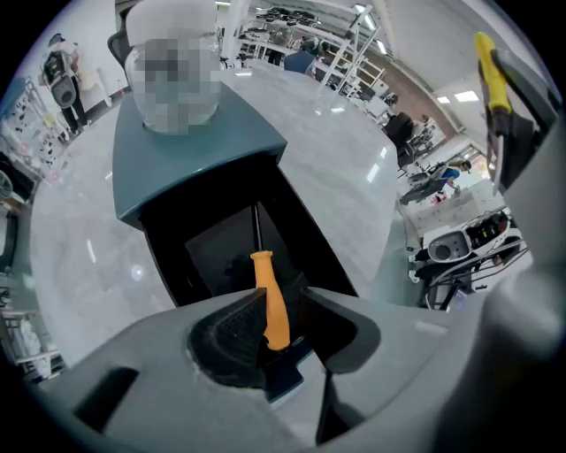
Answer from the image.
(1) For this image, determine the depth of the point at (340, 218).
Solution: About 8.1 in from the camera.
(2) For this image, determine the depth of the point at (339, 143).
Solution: About 11.2 in from the camera.
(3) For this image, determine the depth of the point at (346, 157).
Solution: About 10.7 in from the camera.
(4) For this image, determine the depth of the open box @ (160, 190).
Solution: About 3.0 in from the camera.
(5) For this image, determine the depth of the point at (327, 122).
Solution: About 12.2 in from the camera.
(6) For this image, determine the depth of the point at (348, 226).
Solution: About 8.1 in from the camera.
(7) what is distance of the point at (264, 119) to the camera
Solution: The camera is 5.0 in from the point at (264, 119).
